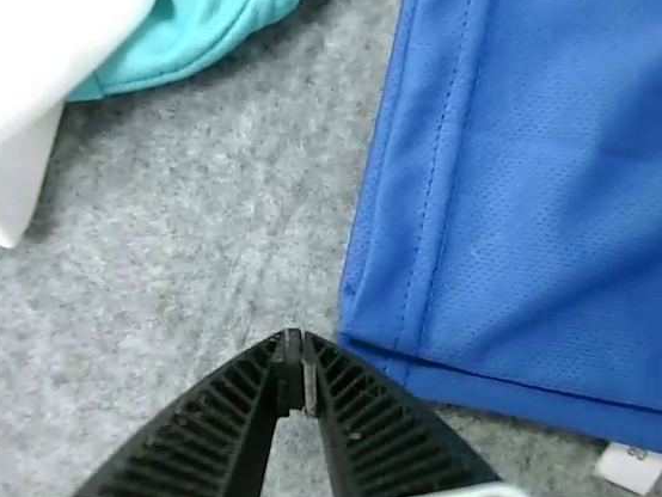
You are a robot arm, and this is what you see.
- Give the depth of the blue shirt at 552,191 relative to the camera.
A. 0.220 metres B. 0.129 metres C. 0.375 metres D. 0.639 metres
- B
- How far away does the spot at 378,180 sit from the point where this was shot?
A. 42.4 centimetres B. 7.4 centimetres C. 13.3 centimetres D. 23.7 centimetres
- C
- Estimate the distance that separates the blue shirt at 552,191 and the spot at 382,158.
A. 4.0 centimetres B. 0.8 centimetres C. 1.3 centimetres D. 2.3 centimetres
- A
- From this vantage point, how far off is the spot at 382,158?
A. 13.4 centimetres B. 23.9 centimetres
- A
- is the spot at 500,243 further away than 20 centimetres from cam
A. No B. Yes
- A
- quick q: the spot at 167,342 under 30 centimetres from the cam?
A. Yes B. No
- A
